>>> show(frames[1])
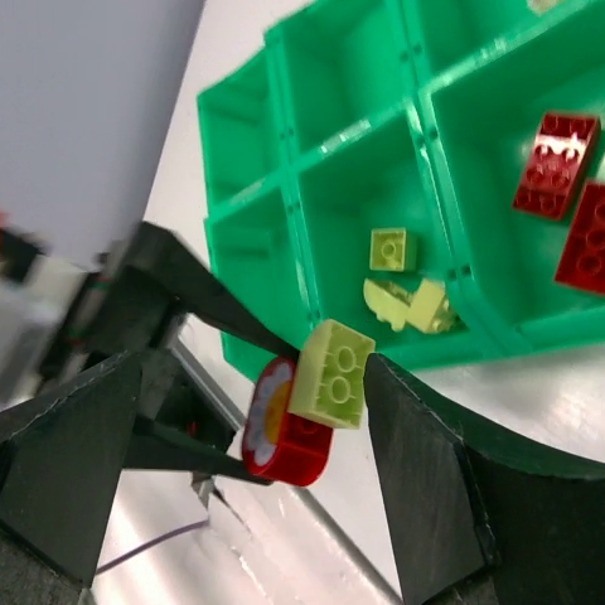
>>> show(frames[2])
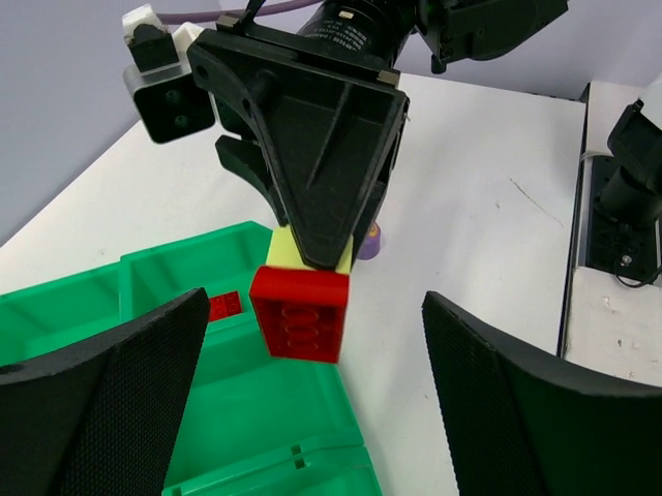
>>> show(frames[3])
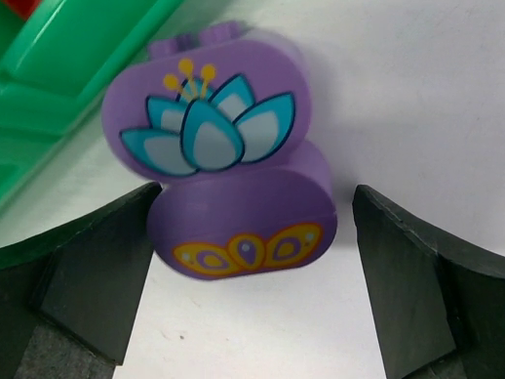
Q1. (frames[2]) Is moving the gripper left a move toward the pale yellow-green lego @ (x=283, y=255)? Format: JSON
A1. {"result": true}

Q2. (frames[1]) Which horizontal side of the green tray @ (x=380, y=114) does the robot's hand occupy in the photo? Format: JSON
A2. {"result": "left"}

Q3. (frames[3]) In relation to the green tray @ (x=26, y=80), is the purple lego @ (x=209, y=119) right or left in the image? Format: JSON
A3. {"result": "right"}

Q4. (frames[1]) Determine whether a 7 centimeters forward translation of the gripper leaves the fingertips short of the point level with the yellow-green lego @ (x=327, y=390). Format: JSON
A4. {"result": false}

